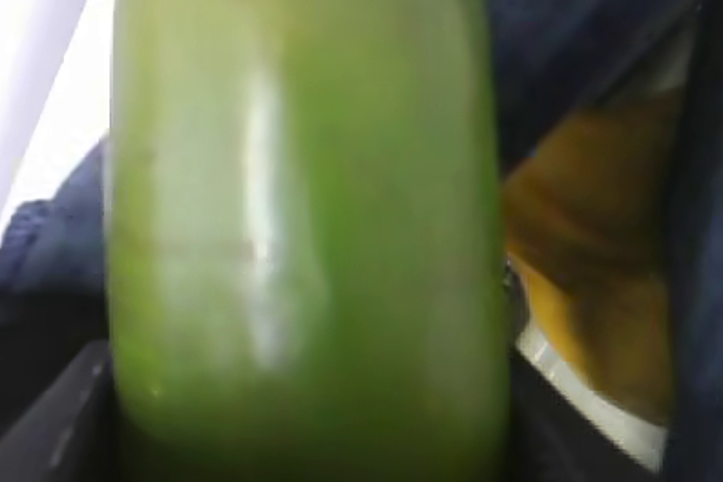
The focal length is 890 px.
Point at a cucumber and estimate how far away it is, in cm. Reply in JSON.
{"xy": [309, 335], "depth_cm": 8.3}
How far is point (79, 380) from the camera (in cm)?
10.1
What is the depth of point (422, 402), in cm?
8.5
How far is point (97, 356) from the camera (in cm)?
10.8
